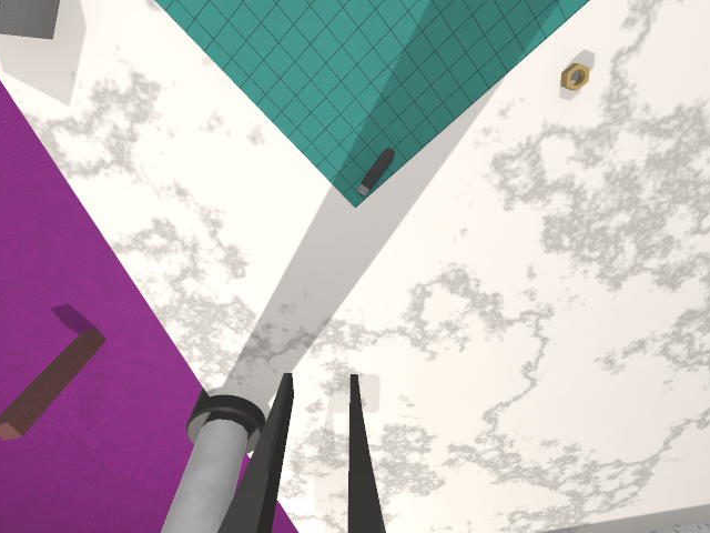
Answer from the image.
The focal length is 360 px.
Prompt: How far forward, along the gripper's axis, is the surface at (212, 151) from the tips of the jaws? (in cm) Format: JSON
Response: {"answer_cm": 20.5}

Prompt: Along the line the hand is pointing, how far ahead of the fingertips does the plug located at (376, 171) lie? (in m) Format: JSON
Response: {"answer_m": 0.203}

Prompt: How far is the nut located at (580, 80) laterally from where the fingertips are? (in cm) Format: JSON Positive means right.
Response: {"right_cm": 18.2}

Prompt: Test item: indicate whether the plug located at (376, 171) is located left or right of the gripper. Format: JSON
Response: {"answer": "right"}

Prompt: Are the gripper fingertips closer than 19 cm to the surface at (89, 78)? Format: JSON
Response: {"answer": false}

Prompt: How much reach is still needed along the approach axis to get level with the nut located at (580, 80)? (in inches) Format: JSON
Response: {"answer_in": 8.3}

